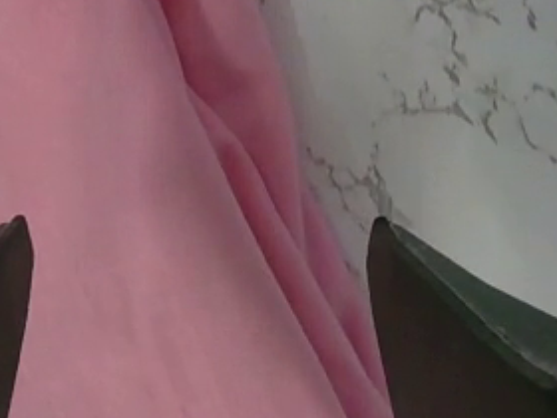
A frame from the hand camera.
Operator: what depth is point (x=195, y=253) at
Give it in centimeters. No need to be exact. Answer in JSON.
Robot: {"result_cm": 18}
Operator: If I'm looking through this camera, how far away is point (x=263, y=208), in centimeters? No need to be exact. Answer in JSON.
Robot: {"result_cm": 19}
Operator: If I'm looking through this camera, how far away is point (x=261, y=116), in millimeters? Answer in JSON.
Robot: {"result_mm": 188}
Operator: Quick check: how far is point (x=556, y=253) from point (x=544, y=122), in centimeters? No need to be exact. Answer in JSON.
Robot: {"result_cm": 3}
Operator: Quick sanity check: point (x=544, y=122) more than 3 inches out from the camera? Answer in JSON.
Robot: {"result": true}
